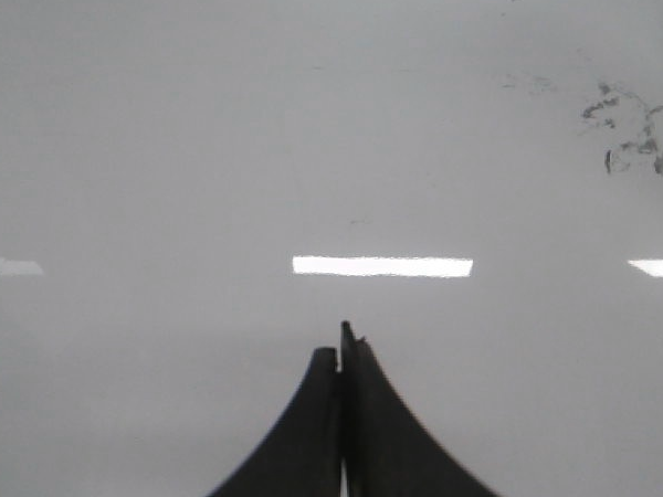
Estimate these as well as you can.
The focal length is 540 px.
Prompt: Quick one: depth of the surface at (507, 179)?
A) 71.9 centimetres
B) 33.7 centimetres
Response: B

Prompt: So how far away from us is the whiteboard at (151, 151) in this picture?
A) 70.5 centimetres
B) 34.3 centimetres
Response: B

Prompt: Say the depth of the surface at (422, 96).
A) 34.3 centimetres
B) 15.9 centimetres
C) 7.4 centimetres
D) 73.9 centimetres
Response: A

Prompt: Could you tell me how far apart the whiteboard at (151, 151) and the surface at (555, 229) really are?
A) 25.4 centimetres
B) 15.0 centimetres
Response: A

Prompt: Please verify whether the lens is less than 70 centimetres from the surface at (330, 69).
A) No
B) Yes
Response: B

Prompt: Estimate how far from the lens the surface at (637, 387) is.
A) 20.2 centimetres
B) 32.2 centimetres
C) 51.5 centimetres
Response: B

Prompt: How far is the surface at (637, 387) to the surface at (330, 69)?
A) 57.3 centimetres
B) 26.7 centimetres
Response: B

